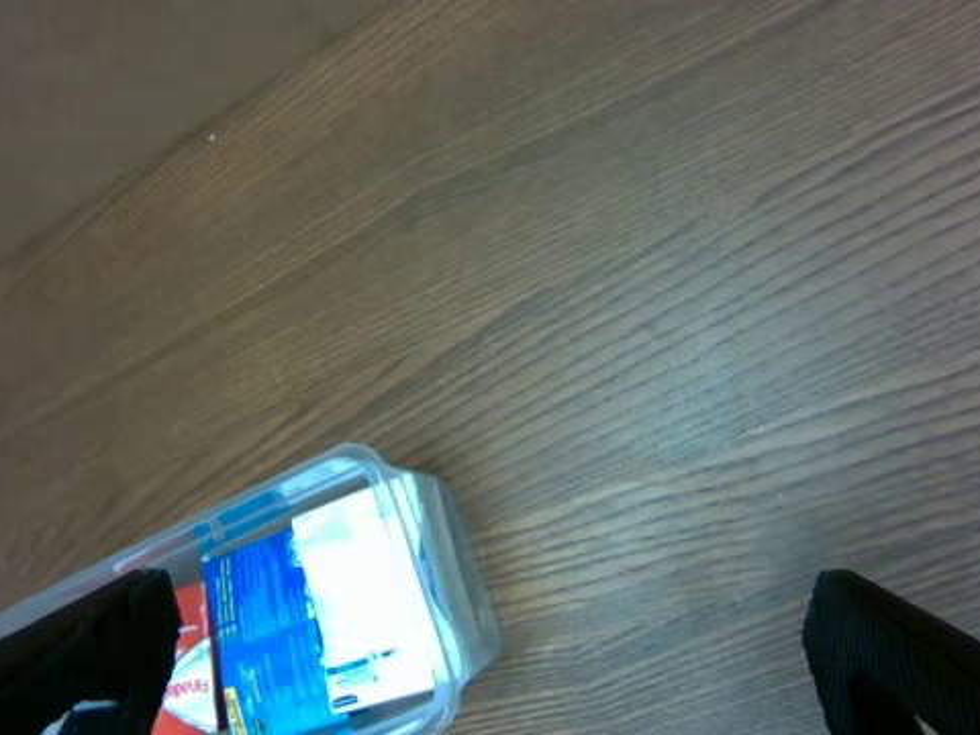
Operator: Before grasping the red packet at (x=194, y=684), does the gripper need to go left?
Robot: Yes.
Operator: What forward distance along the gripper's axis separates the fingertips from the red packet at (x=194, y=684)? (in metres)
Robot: 0.21 m.
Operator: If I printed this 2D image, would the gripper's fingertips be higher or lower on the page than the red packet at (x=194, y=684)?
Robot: Higher.
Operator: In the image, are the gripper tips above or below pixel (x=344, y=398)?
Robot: Below.
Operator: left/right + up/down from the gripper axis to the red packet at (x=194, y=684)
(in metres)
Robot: 0.18 m left; 0.27 m down.
